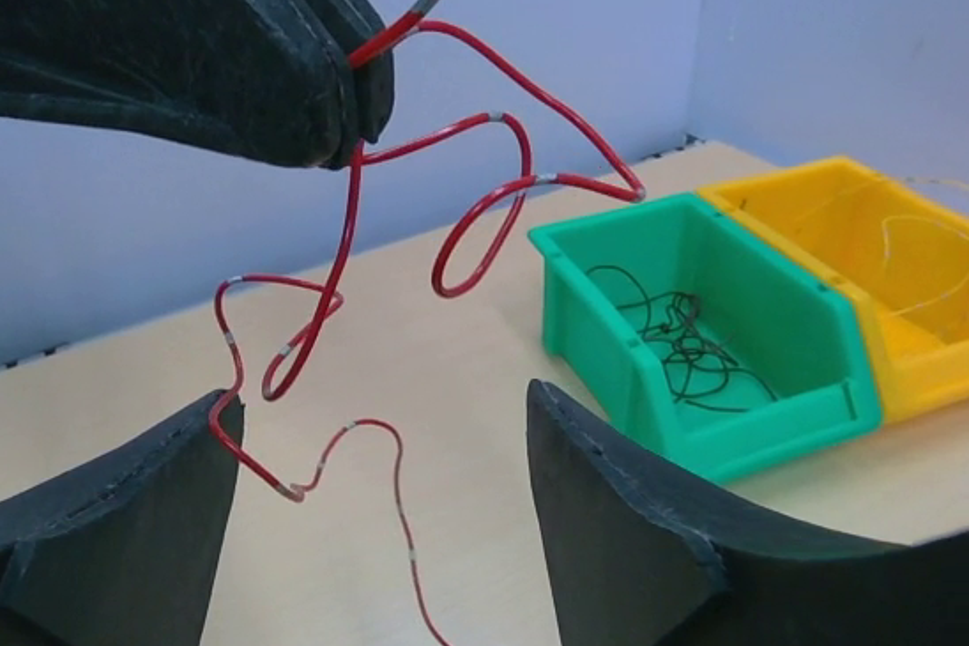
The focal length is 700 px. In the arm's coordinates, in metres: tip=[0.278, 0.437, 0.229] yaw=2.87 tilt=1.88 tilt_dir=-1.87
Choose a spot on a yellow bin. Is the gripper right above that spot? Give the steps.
Yellow bin: at (885, 245)
Where the gripper would land: below the picture
Offset right in the picture ≈ 0.305 m
Offset up in the picture ≈ 0.292 m
Picture right, in the arm's axes = (cos(yaw), sin(yaw)) = (cos(2.87), sin(2.87)) = (-0.963, 0.268)
Picture up, in the arm's axes = (-sin(yaw), cos(yaw)) = (-0.268, -0.963)
Move = offset right × picture right + offset up × picture up = 0.305 × (-0.963, 0.268) + 0.292 × (-0.268, -0.963) = (-0.372, -0.199) m
Target = tip + move = (0.278, 0.437) + (-0.372, -0.199) = (-0.094, 0.238) m
Distance to move = √((-0.372)² + (-0.199)²) = 0.422 m
Lined up (within 0.02 m)? 0.422 ≥ 0.02, so no
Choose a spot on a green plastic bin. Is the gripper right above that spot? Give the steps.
Green plastic bin: at (824, 379)
Where the gripper would land: below the picture
Offset right in the picture ≈ 0.214 m
Offset up in the picture ≈ 0.180 m
Picture right, in the arm's axes = (cos(yaw), sin(yaw)) = (cos(2.87), sin(2.87)) = (-0.963, 0.268)
Picture up, in the arm's axes = (-sin(yaw), cos(yaw)) = (-0.268, -0.963)
Move = offset right × picture right + offset up × picture up = 0.214 × (-0.963, 0.268) + 0.180 × (-0.268, -0.963) = (-0.254, -0.116) m
Target = tip + move = (0.278, 0.437) + (-0.254, -0.116) = (0.024, 0.321) m
Distance to move = √((-0.254)² + (-0.116)²) = 0.279 m
Lined up (within 0.02 m)? 0.279 ≥ 0.02, so no
